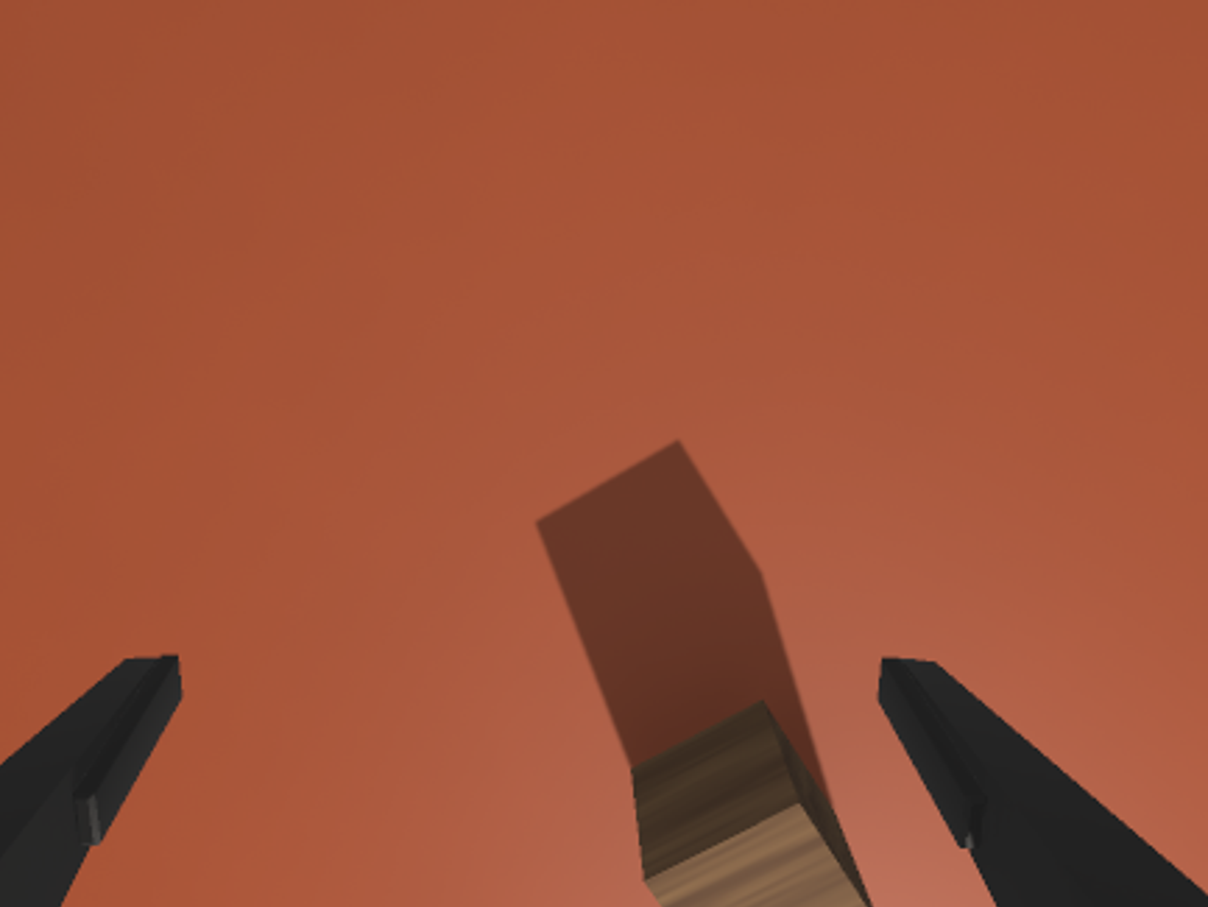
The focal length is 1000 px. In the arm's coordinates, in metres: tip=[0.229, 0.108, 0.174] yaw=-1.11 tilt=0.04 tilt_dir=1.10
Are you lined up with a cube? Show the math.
Cube: pixel (749, 855)
Spot straight below the gripper: (538, 450)
Gap right in the image ~ 0.039 m
Gap up in the image ~ -0.066 m
Image right, in the arm's axes = (cos(yaw), sin(yaw)) = (cos(-1.11), sin(-1.11)) = (0.445, -0.896)
Image up, in the arm's axes = (-sin(yaw), cos(yaw)) = (0.896, 0.445)
Move = gap right * image right + gap up * image up = 0.039 * (0.445, -0.896) + (-0.066) * (0.896, 0.445) = (-0.042, -0.064) m
New position = tip + move = (0.229, 0.108) + (-0.042, -0.064) = (0.187, 0.044) m
Length of the move = sqrt((-0.042)**2 + (-0.064)**2) = 0.077 m
Lined up (within 0.02 m)? 0.077 >= 0.02, so no
